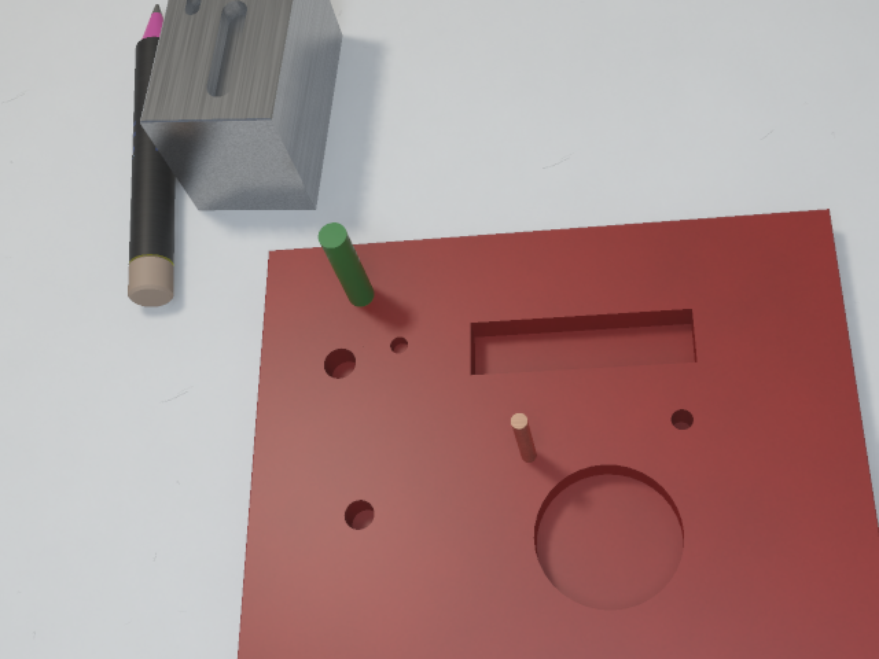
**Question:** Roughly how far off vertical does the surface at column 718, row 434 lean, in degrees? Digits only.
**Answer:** 90

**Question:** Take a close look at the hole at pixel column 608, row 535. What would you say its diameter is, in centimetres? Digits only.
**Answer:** 4.3

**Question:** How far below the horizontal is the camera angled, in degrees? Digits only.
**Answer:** 63

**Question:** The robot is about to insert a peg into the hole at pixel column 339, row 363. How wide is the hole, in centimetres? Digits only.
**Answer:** 1.0

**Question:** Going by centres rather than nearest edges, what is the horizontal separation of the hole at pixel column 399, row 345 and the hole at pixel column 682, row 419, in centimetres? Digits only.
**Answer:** 9.1

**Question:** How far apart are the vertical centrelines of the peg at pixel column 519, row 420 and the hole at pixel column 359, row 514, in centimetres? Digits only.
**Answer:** 5.3

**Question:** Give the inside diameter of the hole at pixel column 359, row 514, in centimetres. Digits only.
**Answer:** 0.9

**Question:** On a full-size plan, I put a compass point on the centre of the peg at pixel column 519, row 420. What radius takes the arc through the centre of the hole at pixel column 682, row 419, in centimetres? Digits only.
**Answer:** 4.6

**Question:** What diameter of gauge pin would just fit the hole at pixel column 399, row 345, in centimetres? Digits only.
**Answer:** 0.6

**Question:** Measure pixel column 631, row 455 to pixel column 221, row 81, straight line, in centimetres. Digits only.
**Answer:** 17.7

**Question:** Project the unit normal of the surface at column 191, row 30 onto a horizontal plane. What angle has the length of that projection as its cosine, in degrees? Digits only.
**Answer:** 90

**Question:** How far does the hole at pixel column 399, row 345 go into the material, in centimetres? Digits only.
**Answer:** 0.5

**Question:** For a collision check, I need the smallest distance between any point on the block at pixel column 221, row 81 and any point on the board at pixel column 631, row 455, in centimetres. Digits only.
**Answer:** 2.2

